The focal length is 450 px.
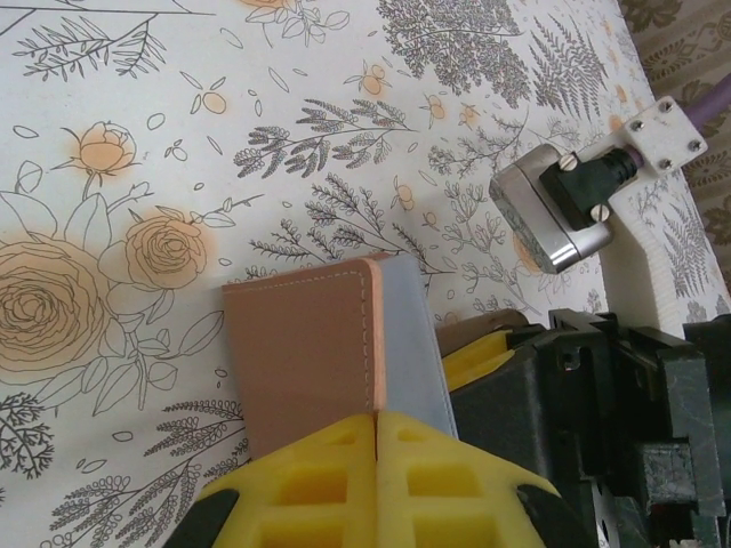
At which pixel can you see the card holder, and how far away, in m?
(303, 355), 0.123 m

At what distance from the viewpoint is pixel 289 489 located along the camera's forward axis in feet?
0.235

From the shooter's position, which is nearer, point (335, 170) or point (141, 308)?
point (141, 308)

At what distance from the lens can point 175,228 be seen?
0.157 meters

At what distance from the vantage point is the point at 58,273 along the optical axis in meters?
0.134

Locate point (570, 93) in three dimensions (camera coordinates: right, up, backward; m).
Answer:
(0.171, 0.154, -0.374)

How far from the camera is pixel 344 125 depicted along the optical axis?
215 millimetres

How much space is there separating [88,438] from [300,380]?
0.066 meters

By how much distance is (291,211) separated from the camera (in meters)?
0.187

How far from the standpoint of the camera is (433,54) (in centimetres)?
27.1

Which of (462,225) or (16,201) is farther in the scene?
(462,225)

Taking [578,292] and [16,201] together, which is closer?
[16,201]

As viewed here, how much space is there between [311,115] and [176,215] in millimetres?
81

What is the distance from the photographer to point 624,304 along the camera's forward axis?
15.0 centimetres

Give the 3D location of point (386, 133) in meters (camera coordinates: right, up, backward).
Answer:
(0.009, 0.074, -0.231)

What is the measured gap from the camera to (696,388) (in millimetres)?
108

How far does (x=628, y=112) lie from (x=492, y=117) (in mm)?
243

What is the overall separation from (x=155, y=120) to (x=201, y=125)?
17 millimetres
